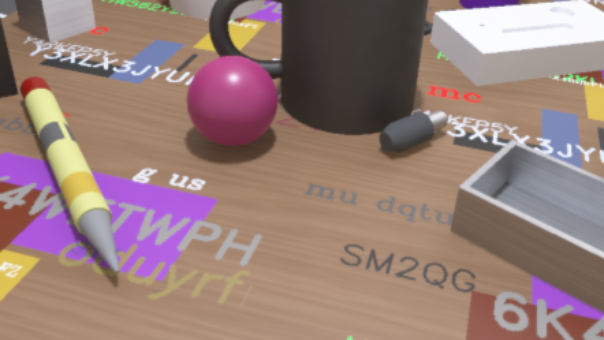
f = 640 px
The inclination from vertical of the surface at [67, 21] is 0°.
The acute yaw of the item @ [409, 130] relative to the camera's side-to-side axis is 35°.
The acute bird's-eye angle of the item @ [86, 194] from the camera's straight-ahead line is 30°.
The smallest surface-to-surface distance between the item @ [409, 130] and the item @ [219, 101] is 0.051 meters.
